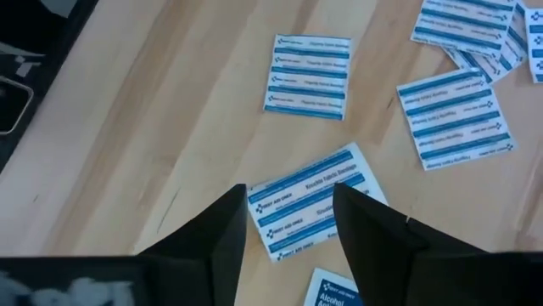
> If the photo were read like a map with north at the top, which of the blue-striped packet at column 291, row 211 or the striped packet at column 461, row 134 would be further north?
The striped packet
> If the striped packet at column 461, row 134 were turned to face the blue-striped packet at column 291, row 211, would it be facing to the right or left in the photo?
Left
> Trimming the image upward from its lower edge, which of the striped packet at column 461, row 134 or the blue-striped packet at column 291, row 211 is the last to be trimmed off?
The striped packet
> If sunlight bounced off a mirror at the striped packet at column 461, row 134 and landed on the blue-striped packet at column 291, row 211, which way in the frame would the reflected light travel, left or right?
Left
